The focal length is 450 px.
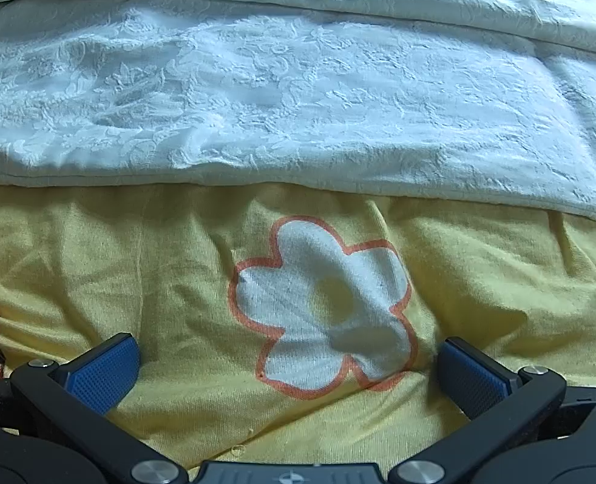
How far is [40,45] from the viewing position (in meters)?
0.229

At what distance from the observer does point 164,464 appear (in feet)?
0.206

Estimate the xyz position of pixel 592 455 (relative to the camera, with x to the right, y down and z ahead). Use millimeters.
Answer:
(49, 36, 57)

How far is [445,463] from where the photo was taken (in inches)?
2.53

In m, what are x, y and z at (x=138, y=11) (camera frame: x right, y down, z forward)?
(-0.096, -0.140, 0.237)

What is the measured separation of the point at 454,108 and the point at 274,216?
103 millimetres

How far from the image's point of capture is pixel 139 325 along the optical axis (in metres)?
0.149

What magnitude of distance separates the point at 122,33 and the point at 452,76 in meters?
0.185

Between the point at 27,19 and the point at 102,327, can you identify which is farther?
the point at 27,19

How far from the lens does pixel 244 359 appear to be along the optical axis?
0.143 meters

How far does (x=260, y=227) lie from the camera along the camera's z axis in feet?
0.549

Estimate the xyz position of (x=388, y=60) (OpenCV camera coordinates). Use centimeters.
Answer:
(4.8, -9.5, 22.2)

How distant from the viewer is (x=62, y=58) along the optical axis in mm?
218

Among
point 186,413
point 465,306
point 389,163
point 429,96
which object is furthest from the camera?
point 429,96

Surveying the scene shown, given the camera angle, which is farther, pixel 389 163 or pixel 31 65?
pixel 31 65

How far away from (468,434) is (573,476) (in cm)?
2.2

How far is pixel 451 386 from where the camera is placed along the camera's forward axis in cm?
13.0

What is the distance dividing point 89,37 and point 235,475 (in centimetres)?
24.7

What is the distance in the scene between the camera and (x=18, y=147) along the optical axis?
178 millimetres

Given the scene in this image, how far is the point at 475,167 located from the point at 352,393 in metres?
0.100

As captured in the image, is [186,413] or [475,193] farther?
[475,193]

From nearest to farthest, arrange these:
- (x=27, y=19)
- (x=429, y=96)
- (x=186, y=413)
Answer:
(x=186, y=413) < (x=429, y=96) < (x=27, y=19)

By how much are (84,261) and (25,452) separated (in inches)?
4.50
